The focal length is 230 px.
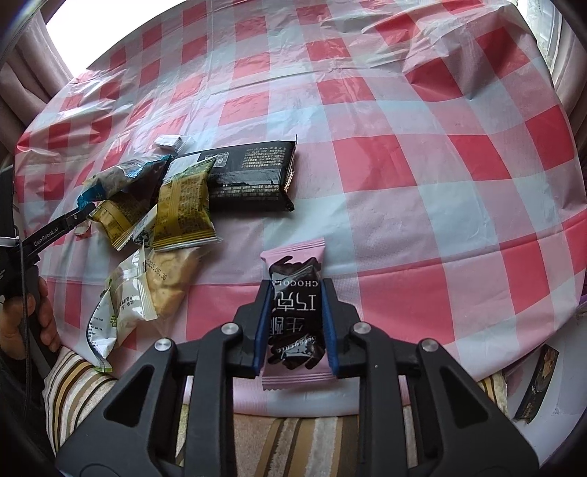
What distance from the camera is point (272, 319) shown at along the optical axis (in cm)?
10.4

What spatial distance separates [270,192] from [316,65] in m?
0.212

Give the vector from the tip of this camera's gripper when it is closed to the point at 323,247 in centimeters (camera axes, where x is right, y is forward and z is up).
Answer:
(1.4, 0.1, 2.5)

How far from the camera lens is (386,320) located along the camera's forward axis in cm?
11.3

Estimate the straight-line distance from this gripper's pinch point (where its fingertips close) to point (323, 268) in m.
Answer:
0.020

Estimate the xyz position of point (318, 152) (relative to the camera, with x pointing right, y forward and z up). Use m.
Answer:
(0.017, 0.173, 0.061)

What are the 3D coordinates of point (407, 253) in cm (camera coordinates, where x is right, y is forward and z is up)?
(6.8, 12.7, -1.6)

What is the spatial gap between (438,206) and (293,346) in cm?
12.9

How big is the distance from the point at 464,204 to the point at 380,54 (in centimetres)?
22.7

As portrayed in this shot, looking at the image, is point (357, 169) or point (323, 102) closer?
point (357, 169)

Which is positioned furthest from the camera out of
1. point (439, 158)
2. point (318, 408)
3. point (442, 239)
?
point (439, 158)

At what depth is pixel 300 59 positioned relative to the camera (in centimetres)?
24.6

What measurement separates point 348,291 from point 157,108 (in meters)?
0.376

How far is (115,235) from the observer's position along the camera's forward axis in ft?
0.471

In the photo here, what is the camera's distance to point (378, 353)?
0.063m

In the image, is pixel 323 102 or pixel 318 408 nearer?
pixel 318 408

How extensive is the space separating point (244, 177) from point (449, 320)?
16.5 cm

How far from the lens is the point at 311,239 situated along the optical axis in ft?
0.450

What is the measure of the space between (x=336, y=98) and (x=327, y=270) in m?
0.174

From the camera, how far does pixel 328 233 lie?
0.466 feet

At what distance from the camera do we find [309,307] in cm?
10.6

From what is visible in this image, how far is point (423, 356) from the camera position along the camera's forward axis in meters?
0.059

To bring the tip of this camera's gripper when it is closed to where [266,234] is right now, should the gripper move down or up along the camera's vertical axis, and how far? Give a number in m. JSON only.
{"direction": "up", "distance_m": 0.032}

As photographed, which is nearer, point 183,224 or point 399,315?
point 399,315

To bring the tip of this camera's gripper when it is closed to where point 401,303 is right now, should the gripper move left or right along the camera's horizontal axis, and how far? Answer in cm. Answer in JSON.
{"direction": "right", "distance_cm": 5.9}

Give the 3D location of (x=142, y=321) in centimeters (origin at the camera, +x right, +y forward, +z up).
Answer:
(-11.9, 13.2, -7.2)

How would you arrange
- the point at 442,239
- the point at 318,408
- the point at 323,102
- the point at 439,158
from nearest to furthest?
the point at 318,408 → the point at 442,239 → the point at 439,158 → the point at 323,102
